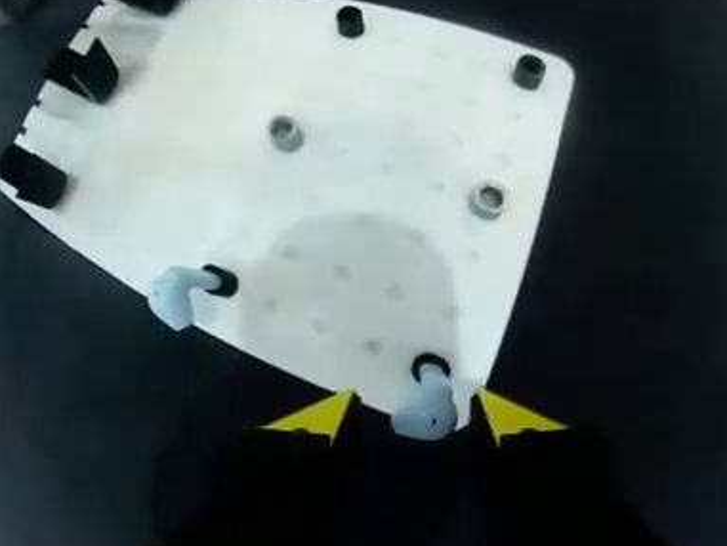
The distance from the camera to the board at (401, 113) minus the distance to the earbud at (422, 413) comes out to 4.9 cm.
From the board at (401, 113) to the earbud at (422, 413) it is 10.9 cm.
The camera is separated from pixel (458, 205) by 14.0 cm.
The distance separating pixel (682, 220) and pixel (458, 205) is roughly 10.2 cm.
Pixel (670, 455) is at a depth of 11.9 cm.
